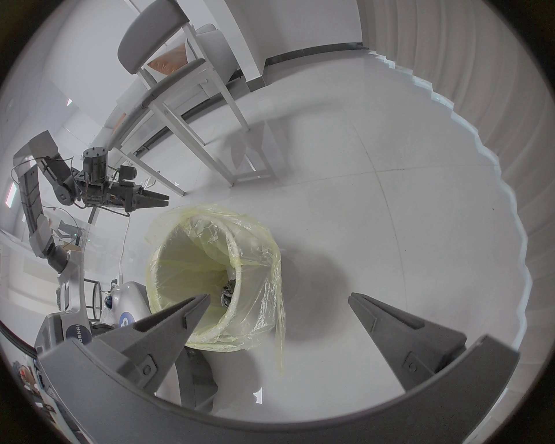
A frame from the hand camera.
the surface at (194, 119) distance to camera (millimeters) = 1155
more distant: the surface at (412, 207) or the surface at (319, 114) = surface at (319, 114)
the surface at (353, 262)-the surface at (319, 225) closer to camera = surface at (353, 262)
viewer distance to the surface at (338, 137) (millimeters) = 530
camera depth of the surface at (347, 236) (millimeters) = 396
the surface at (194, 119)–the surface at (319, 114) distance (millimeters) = 1227
